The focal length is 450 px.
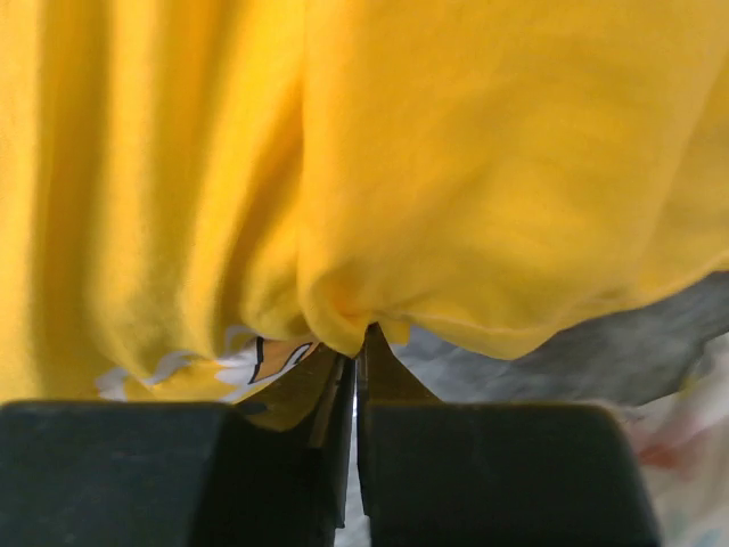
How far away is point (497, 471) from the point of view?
3.1 centimetres

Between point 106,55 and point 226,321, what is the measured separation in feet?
0.284

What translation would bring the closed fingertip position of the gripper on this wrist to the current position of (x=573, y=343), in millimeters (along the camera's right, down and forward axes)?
(106, 18, 75)

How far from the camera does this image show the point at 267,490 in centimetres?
4.5

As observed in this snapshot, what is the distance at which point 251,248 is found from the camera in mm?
137

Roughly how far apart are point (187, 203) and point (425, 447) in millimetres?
127

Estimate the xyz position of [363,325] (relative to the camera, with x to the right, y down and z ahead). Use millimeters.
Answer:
(-3, 16, 132)

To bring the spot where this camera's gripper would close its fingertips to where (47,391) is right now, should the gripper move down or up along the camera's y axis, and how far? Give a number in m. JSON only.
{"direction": "down", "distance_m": 0.022}

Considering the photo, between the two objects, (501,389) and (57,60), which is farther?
(501,389)

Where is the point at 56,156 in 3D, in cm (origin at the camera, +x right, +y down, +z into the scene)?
(-9.7, -3.5, 13.5)

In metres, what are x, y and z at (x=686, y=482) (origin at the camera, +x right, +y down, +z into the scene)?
(0.117, 0.079, 0.165)

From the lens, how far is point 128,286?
14.0 cm

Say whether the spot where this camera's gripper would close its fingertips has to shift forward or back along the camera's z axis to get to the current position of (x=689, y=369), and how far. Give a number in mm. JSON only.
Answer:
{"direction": "forward", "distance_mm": 63}

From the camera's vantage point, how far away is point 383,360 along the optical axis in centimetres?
10.2

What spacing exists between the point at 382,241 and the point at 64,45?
0.107 meters

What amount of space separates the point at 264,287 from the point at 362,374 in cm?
5.5

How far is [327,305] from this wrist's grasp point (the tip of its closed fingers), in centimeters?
2.4

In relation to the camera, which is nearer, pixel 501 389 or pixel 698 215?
pixel 698 215

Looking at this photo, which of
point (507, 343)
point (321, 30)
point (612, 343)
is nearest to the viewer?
point (321, 30)

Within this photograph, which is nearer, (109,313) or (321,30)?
(321,30)

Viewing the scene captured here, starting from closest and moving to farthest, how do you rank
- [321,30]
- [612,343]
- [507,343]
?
[321,30]
[507,343]
[612,343]

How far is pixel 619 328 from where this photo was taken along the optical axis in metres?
0.222

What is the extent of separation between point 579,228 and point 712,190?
0.050 meters

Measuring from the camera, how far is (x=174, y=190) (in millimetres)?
136

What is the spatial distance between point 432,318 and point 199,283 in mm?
75

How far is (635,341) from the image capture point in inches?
8.66

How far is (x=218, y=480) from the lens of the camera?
1.25 inches
